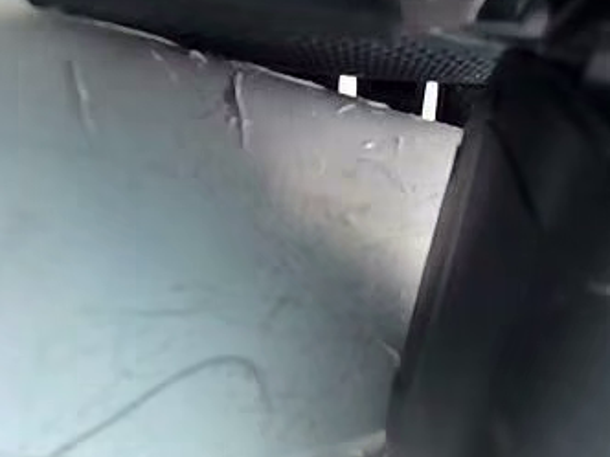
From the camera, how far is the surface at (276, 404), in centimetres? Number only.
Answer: 8.1
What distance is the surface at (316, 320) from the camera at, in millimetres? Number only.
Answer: 83
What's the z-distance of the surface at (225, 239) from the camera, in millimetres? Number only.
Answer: 83
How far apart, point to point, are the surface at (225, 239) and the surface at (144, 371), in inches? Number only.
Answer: 0.8
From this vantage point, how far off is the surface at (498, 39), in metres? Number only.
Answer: 0.058
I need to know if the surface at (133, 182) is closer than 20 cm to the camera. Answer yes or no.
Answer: yes
